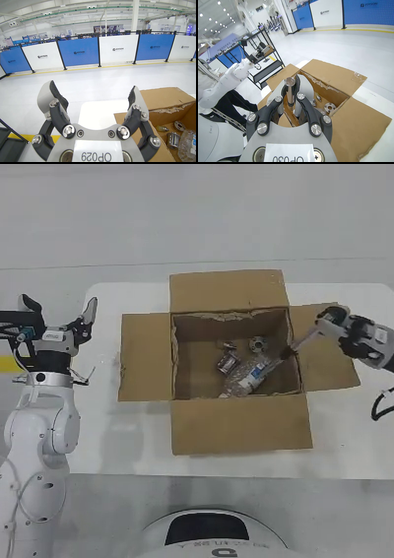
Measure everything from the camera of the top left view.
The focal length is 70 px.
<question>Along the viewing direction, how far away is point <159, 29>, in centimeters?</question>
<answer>829.8 cm from the camera.</answer>
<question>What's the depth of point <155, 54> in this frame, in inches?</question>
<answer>111.2 in, roughly.</answer>
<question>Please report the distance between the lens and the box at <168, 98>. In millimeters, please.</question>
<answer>It's roughly 331 mm from the lens.</answer>
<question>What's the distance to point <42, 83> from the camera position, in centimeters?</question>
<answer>213.2 cm, roughly.</answer>
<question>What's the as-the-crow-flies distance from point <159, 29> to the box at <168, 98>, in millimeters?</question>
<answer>It's about 12908 mm.</answer>
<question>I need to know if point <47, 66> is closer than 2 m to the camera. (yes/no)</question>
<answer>No</answer>
